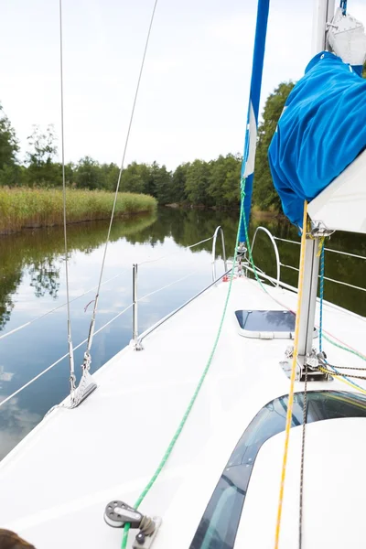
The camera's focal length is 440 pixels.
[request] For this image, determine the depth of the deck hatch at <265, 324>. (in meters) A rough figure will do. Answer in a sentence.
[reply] Relative to the camera, the deck hatch at <265, 324> sits at a depth of 2.99 meters.
